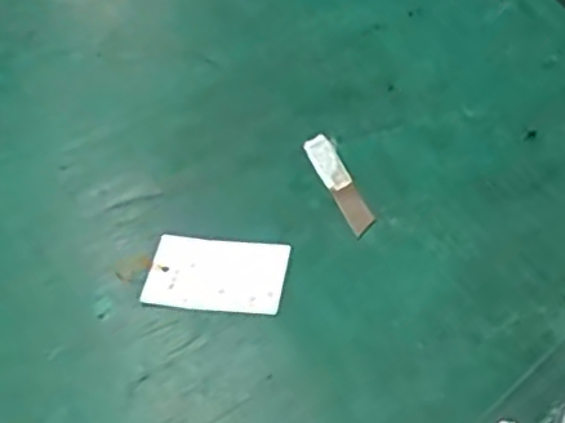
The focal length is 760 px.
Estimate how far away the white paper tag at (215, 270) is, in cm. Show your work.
Endpoints: (149, 270), (284, 281)
True size ~ 9.2 cm
Size in the image = sqrt((284 - 149)**2 + (281 - 270)**2) = 135 px
Depth = focal length * true size / size in the image = 760 * 9.2 / 135 = 51.8 cm
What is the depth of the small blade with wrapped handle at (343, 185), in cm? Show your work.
Endpoints: (313, 137), (365, 231)
True size ~ 8.0 cm
Size in the image = sqrt((365 - 313)**2 + (231 - 137)**2) = 107 px
Depth = focal length * true size / size in the image = 760 * 8.0 / 107 = 56.8 cm
